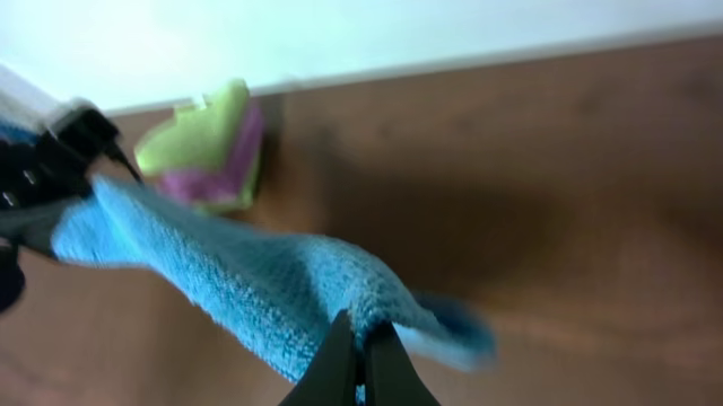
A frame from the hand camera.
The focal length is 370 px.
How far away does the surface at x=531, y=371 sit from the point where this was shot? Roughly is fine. 31 cm
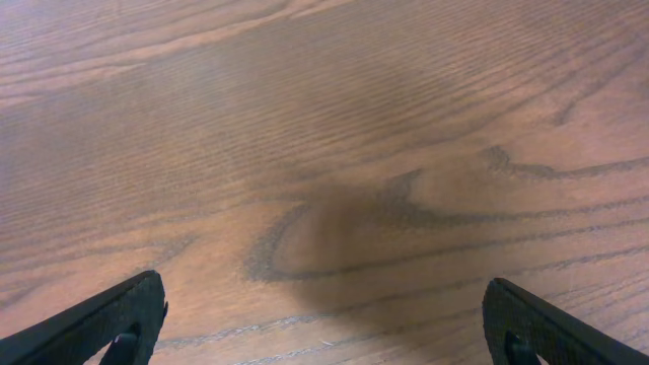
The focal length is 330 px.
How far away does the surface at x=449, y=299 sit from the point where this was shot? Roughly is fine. 19 cm
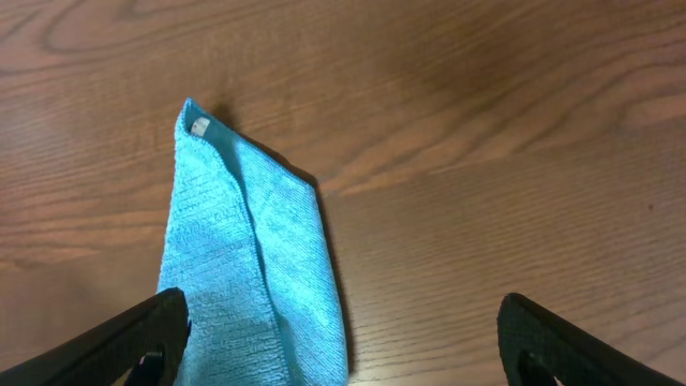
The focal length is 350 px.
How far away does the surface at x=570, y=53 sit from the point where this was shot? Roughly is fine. 27 cm
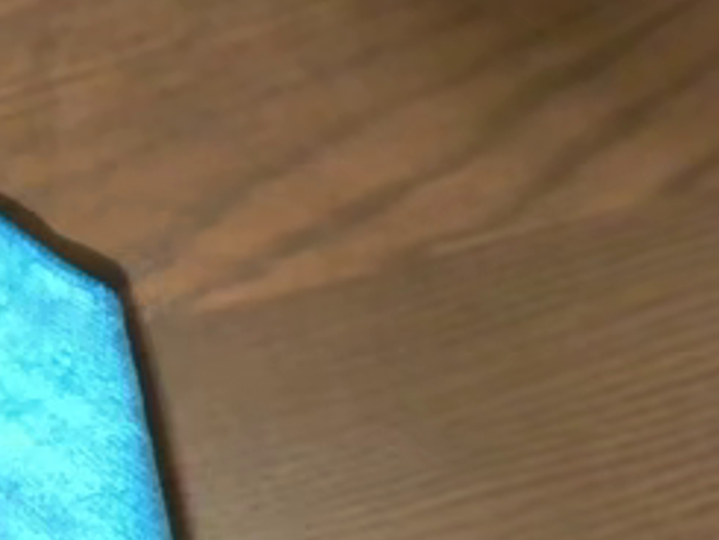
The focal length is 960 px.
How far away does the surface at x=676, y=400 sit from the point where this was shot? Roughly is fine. 28 cm
